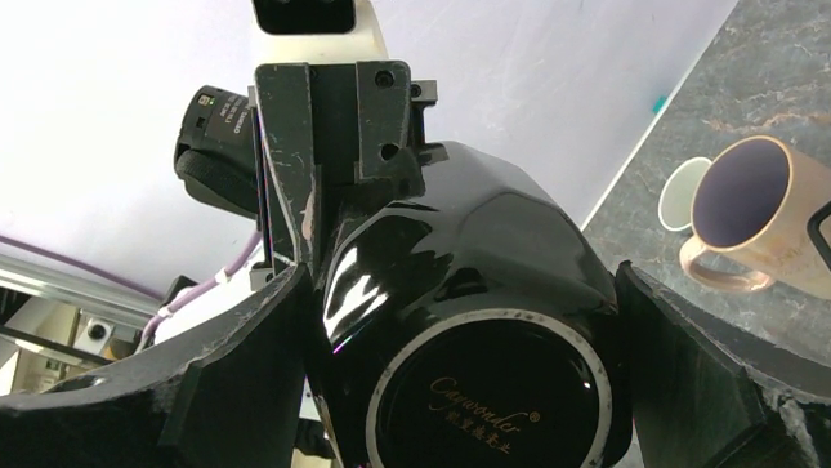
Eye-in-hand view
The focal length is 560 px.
[request] Asked to hand over the left-hand one of the two as seen in the picture, which would you give, the cream mug at (764, 188) or the black mug at (464, 343)?
[reply] the black mug
[request] In the camera view, does sliding the cream mug at (764, 188) toward the black mug at (464, 343) mean moving it right or left?
[reply] left
[request] A gripper starting at the camera moves straight at a fixed speed. Which of the black mug at (464, 343) or the cream mug at (764, 188) takes less time to reach?
[reply] the black mug
